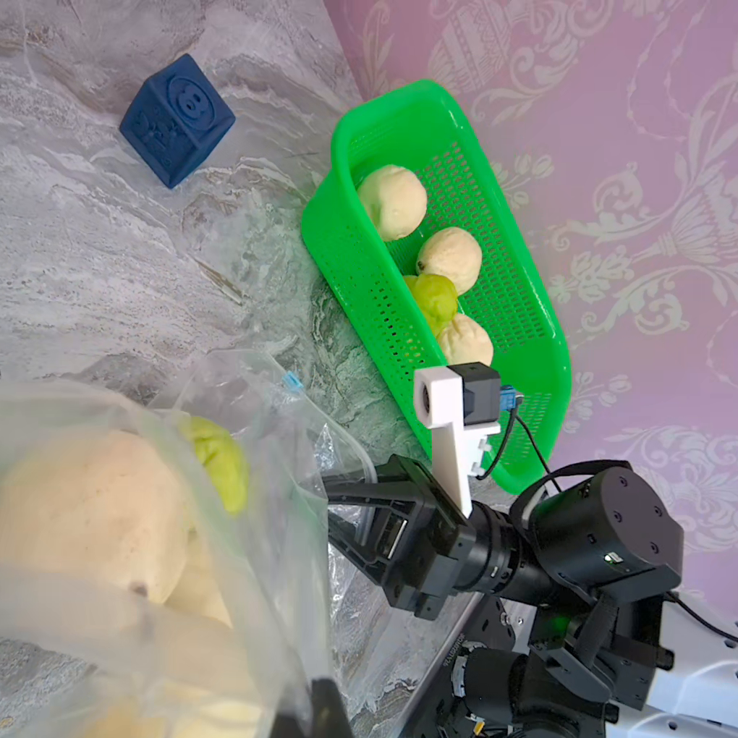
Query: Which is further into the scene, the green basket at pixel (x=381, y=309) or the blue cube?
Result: the green basket
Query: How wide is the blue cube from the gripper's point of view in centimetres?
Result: 7.4 centimeters
